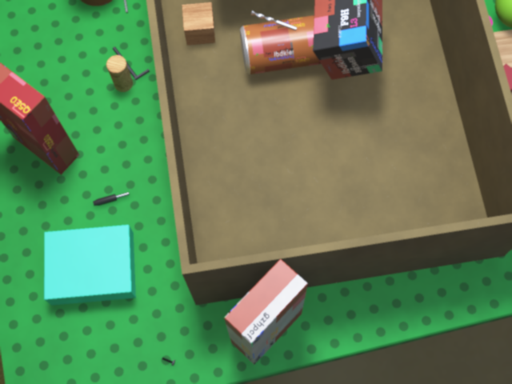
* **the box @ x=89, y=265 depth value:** 39.5 inches
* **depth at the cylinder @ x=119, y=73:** 42.1 inches
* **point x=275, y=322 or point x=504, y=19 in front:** point x=275, y=322
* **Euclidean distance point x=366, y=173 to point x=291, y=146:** 4.2 inches
